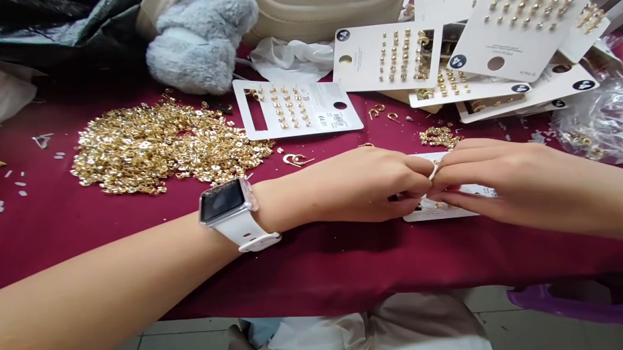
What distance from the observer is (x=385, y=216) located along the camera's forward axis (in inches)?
5.62

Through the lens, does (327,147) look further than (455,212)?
Yes

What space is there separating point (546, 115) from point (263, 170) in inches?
14.04

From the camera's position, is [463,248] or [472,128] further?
[472,128]

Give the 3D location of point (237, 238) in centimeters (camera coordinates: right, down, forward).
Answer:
(-3.8, 4.4, 11.5)

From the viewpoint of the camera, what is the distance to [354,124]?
0.712 ft

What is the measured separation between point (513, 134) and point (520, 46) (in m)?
0.107

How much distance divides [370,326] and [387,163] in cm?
30.4

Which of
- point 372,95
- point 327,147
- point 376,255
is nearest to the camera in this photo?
point 376,255

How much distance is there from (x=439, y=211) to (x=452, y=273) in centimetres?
6.6

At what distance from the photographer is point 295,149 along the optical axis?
0.210 m

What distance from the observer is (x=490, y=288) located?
2.340ft

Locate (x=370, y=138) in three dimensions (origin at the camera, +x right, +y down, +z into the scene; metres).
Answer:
(0.061, -0.050, 0.220)

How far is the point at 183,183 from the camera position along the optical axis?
0.624 ft

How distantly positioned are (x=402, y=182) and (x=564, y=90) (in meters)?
0.216

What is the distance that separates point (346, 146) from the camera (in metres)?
0.211

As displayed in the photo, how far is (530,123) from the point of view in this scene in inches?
9.25

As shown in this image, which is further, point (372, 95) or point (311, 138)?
point (372, 95)

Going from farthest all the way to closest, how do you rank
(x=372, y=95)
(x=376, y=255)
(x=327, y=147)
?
(x=372, y=95) > (x=327, y=147) > (x=376, y=255)

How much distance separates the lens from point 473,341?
19.8cm

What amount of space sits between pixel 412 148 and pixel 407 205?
0.317 ft

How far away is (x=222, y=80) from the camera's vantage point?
219mm

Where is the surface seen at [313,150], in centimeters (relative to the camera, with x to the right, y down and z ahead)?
(0.3, -3.0, 21.0)
